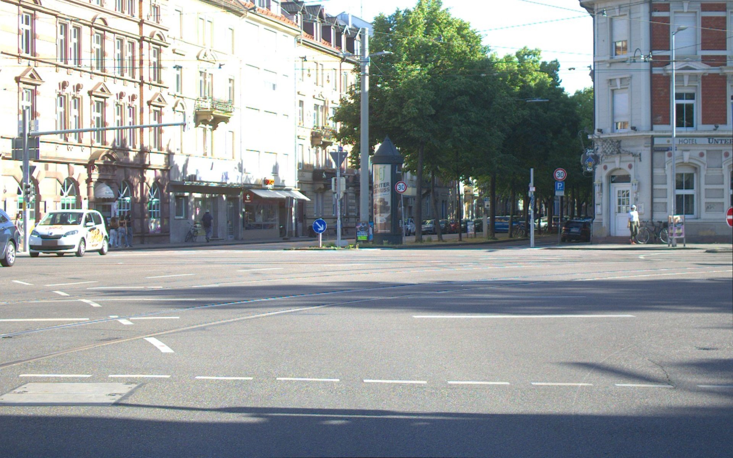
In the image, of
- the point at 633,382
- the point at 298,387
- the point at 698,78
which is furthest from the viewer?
the point at 698,78

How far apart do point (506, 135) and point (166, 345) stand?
6302 cm

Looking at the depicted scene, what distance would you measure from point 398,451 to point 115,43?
63883 millimetres

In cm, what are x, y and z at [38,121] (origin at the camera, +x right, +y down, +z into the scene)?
(-1443, -456, 5804)

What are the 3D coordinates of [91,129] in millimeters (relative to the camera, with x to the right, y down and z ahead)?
(-12102, -4166, 58046)

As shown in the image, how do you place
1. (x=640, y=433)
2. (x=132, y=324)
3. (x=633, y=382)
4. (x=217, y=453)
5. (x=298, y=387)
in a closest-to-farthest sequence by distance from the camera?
(x=217, y=453) < (x=640, y=433) < (x=298, y=387) < (x=633, y=382) < (x=132, y=324)

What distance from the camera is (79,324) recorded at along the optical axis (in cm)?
1574

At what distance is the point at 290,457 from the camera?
779cm

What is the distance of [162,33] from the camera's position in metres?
74.4

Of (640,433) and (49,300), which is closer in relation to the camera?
(640,433)

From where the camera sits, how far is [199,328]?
1508cm

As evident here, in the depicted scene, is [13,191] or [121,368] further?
[13,191]

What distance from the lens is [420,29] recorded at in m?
68.7

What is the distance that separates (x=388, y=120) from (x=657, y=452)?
6089 centimetres

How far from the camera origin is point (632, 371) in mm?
11929

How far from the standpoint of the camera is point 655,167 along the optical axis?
5755cm

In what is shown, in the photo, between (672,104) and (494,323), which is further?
(672,104)

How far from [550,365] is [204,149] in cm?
6885

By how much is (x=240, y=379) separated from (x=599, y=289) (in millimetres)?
12593

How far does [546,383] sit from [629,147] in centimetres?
4866

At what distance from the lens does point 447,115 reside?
231 ft

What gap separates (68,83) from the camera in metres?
64.5

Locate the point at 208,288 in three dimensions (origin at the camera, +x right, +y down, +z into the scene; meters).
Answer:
(-2.65, 1.09, 22.26)
